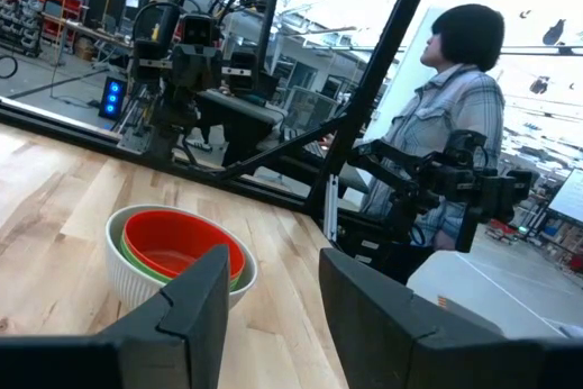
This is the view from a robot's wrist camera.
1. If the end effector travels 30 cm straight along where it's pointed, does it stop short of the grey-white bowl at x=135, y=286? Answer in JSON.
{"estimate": false}
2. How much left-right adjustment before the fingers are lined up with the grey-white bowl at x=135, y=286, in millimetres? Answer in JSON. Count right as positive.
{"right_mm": -101}
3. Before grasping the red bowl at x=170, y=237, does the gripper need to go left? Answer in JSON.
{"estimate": true}
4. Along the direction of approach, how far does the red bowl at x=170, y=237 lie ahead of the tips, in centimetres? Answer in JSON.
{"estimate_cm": 26.4}
